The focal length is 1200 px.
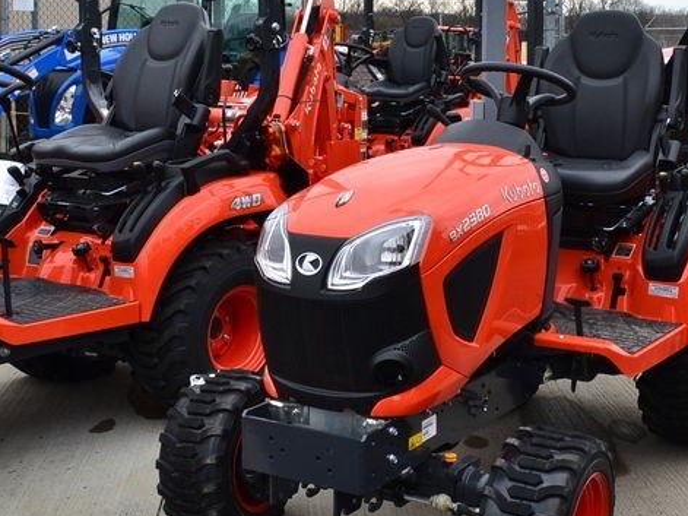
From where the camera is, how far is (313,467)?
3.34 metres

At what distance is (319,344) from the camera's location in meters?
3.38

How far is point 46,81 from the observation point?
1007 cm

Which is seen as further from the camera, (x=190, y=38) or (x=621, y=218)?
(x=190, y=38)

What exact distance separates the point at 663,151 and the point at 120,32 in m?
6.11

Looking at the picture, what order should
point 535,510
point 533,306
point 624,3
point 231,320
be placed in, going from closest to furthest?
point 535,510
point 533,306
point 231,320
point 624,3

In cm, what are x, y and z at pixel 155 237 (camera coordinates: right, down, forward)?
(-79, -9, 515)

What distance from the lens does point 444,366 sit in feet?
11.3

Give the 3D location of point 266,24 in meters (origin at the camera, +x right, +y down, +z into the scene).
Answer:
(-0.35, -1.06, 5.44)

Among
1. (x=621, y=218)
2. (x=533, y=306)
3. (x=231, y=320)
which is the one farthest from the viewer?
(x=231, y=320)

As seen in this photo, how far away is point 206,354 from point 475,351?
197 centimetres

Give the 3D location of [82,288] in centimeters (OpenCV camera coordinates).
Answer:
(-112, 13, 534)

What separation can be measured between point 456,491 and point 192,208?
7.52 ft

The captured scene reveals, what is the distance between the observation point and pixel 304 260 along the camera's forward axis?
3.39 metres

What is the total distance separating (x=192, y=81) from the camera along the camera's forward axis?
5.68 m

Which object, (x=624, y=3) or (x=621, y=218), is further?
(x=624, y=3)

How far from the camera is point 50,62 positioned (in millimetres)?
10452

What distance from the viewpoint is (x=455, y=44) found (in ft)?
40.8

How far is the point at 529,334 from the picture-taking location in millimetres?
3964

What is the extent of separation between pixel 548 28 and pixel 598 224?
26.3ft

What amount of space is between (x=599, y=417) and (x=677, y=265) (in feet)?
3.26

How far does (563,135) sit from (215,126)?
5.97 ft

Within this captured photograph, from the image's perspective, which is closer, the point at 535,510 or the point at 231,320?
the point at 535,510
